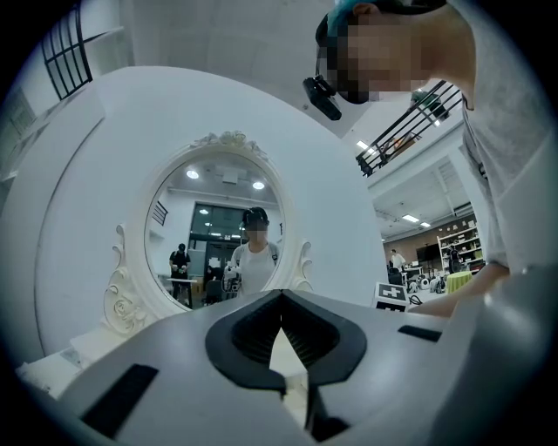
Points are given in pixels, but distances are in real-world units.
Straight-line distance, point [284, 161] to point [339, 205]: thirty-four centimetres.
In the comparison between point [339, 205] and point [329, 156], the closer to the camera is point [339, 205].
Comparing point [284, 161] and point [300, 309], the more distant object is point [284, 161].
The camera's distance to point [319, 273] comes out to forty-five centimetres.
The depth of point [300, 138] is seventy centimetres.
